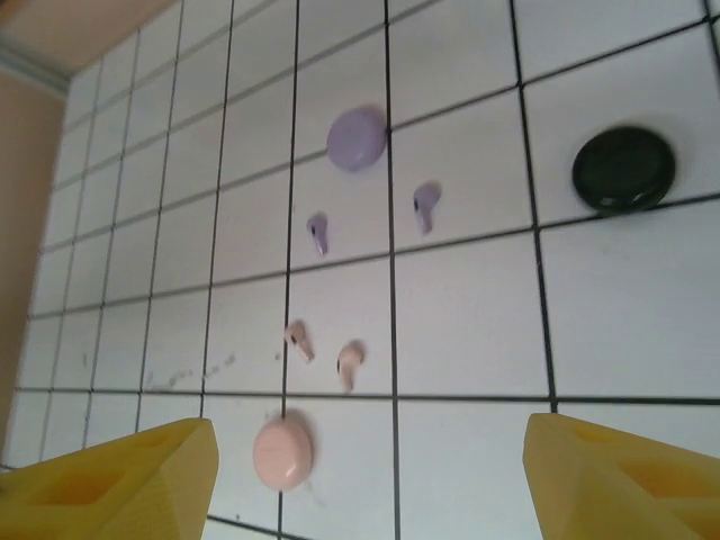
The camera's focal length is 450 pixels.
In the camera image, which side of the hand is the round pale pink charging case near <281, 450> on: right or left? left
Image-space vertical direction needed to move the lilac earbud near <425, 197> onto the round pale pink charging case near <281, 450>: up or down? down
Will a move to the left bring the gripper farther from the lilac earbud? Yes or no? Yes
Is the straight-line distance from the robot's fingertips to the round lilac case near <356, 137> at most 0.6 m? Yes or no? Yes
